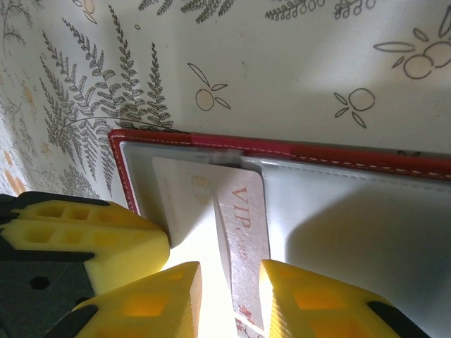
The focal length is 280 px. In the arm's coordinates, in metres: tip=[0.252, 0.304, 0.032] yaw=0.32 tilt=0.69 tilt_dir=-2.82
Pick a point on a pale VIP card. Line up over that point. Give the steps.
Pale VIP card: at (232, 190)
Going straight down, the gripper lands at: (256, 248)
Offset right in the picture ≈ -0.010 m
Offset up in the picture ≈ 0.022 m
Picture right, in the arm's axes = (cos(yaw), sin(yaw)) = (cos(0.32), sin(0.32)) = (0.949, 0.315)
Picture up, in the arm's axes = (-sin(yaw), cos(yaw)) = (-0.315, 0.949)
Move = offset right × picture right + offset up × picture up = -0.010 × (0.949, 0.315) + 0.022 × (-0.315, 0.949) = (-0.016, 0.018) m
Target = tip + move = (0.252, 0.304) + (-0.016, 0.018) = (0.236, 0.322) m
Length of the move = √((-0.016)² + 0.018²) = 0.024 m
Lined up before the move (within 0.02 m)? 0.024 ≥ 0.02, so no
